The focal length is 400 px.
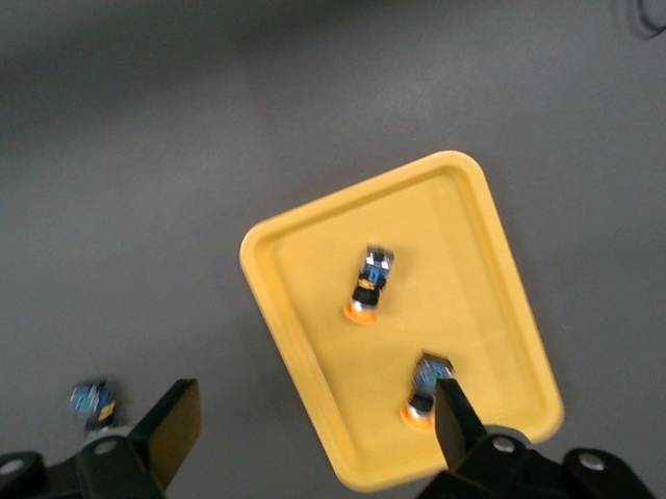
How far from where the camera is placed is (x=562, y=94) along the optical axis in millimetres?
402

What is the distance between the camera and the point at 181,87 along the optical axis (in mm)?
433

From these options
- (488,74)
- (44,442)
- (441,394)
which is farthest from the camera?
(44,442)

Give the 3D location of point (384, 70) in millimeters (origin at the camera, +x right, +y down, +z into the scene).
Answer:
(50, -186, 412)

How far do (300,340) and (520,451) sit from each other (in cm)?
37.4

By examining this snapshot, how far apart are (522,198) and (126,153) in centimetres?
43.8

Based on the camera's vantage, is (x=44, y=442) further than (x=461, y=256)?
Yes

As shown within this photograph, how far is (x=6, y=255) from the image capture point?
0.486 metres

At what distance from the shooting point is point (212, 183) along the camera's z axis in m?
0.449

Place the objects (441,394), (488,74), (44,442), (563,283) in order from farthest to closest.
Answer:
(44,442) > (563,283) > (488,74) > (441,394)

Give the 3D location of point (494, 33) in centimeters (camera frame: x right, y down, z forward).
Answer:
(15.8, -21.7, 39.8)

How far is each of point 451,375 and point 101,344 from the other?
1.386 feet

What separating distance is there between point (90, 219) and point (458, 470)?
0.500m

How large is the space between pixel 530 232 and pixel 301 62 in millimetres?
302

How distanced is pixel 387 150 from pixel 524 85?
0.151 meters

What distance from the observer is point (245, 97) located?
42.9 cm

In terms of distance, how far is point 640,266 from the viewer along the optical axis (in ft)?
1.402

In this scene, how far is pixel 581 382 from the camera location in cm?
45.6

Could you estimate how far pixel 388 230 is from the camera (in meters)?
0.439

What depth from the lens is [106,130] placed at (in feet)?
1.470

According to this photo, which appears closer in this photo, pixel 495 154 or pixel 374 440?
pixel 495 154

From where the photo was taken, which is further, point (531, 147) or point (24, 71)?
point (24, 71)

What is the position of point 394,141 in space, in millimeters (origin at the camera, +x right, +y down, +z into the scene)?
(62, -115, 424)
